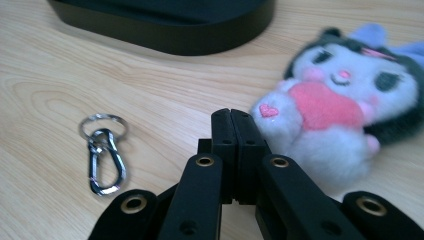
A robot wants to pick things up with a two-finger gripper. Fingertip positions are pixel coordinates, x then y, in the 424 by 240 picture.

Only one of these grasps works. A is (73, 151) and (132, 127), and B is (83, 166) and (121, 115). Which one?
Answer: A

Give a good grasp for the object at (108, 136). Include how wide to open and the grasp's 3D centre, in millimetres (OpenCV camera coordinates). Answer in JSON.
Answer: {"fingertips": [[88, 118], [106, 229]], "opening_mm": 85, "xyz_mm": [-74, 29, 139]}

